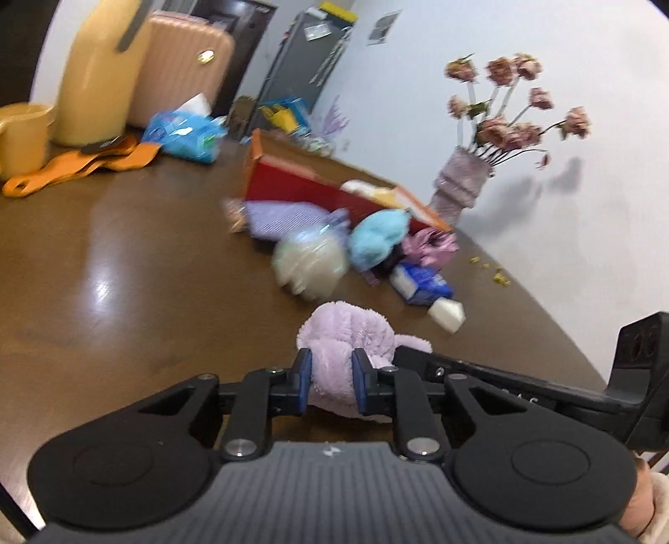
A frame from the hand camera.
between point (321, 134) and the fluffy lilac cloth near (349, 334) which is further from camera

Point (321, 134).

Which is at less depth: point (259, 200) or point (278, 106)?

Point (259, 200).

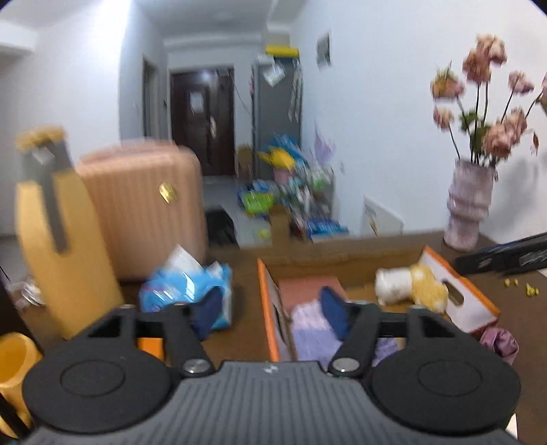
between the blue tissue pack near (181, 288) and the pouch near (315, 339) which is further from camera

The blue tissue pack.

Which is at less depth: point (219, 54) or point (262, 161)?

Point (262, 161).

